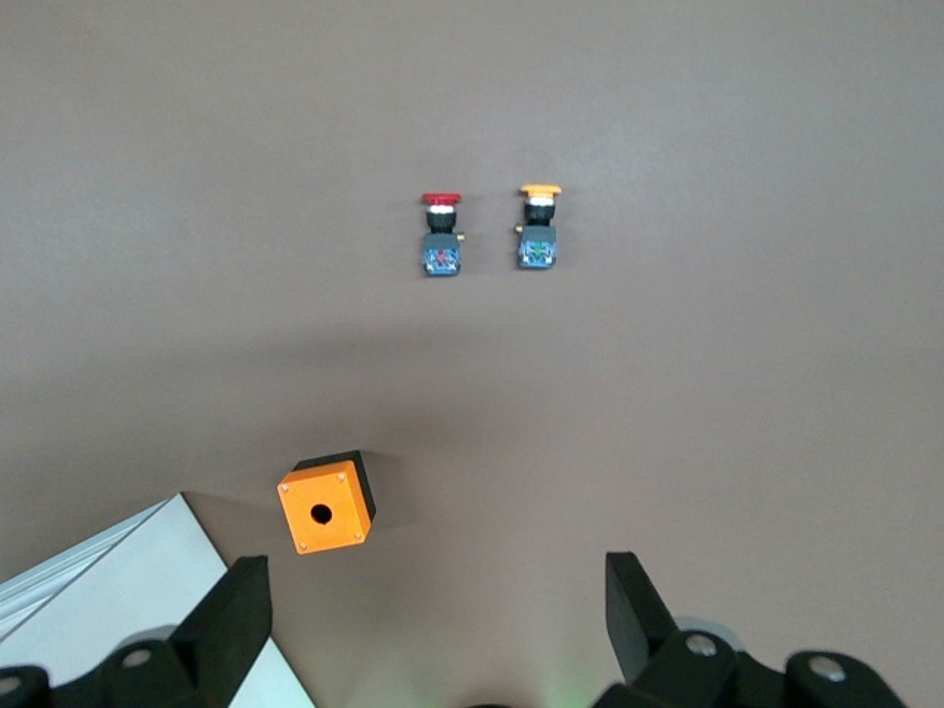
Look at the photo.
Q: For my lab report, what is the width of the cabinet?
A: I'd put it at 3 in.
